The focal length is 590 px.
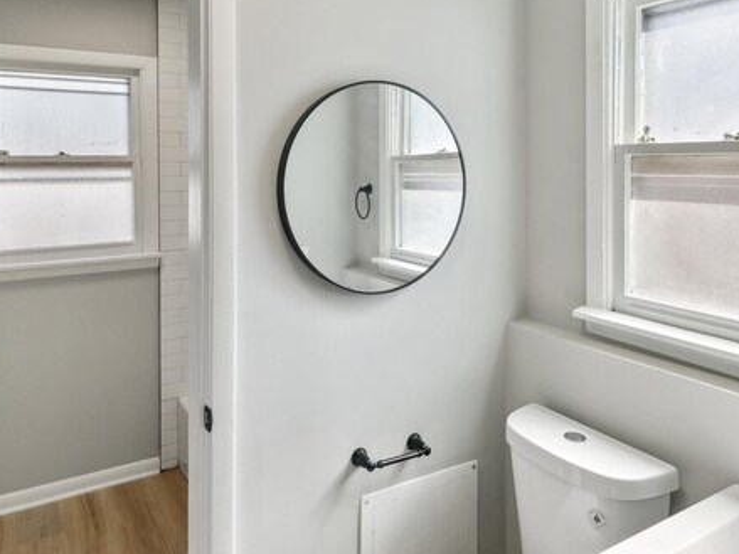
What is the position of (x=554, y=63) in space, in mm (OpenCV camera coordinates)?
(571, -659, 1811)

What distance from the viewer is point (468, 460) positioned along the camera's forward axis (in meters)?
1.89

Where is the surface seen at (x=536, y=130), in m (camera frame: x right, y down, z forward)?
(0.54, -0.47, 1.89)

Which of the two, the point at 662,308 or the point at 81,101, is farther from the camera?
the point at 81,101

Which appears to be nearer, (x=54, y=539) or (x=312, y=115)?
(x=312, y=115)

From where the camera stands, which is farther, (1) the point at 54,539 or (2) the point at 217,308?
(1) the point at 54,539

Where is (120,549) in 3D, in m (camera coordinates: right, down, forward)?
(-1.04, 1.14, 2.52)

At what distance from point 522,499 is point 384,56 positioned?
1266 mm

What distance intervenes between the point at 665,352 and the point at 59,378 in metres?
2.60

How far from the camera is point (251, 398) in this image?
4.95 ft

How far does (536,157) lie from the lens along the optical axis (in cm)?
190

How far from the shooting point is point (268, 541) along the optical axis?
1.56 m

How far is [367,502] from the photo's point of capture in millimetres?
1685

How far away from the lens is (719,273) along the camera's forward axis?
59.0 inches

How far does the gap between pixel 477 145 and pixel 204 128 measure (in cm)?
84

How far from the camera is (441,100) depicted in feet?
5.73

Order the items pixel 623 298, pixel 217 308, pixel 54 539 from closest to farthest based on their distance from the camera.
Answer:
pixel 217 308, pixel 623 298, pixel 54 539

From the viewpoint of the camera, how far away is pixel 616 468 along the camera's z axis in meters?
1.42

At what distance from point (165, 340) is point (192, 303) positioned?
1650mm

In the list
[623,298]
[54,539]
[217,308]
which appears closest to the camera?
[217,308]

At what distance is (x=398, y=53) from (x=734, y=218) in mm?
973

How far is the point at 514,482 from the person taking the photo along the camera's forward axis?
1801 mm

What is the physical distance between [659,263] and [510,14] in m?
0.90
